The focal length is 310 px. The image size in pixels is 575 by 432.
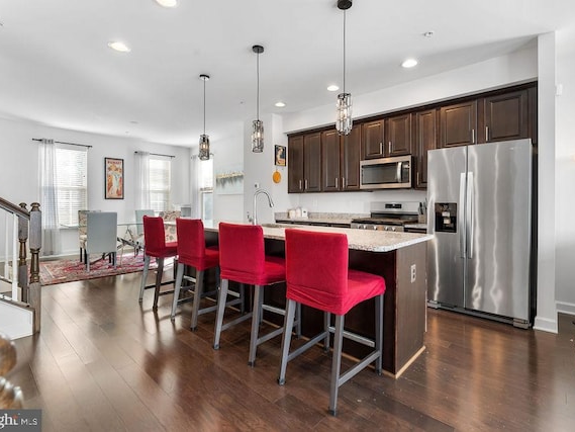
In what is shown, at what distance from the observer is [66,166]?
6763mm

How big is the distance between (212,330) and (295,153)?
349 cm

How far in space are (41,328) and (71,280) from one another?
6.14ft

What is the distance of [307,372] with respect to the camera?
82.8 inches

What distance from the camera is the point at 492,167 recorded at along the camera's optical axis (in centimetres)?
301

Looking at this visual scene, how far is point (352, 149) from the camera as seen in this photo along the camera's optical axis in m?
4.66

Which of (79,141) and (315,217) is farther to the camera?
(79,141)

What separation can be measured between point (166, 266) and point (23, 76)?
3.30 metres

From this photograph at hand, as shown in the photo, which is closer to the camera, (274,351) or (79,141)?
(274,351)

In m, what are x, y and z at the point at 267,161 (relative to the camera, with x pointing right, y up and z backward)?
(-0.34, 0.94, -5.39)

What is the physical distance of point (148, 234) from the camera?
346cm

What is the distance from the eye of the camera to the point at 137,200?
25.1ft

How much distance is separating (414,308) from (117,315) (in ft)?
9.25

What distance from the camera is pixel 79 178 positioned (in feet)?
22.7

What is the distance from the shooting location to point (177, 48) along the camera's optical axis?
3.12 m

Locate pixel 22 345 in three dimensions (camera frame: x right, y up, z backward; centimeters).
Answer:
(-210, -103, -253)

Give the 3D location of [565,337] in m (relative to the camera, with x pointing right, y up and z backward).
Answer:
(2.41, -1.05, -2.64)

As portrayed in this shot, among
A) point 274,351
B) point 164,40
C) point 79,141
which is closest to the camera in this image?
point 274,351

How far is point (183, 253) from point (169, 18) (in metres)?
2.03

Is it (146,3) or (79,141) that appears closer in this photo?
(146,3)

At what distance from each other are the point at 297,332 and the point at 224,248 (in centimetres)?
97

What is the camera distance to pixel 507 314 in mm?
2941

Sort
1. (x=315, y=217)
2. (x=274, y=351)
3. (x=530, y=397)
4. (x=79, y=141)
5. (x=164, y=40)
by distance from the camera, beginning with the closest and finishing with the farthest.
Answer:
(x=530, y=397), (x=274, y=351), (x=164, y=40), (x=315, y=217), (x=79, y=141)
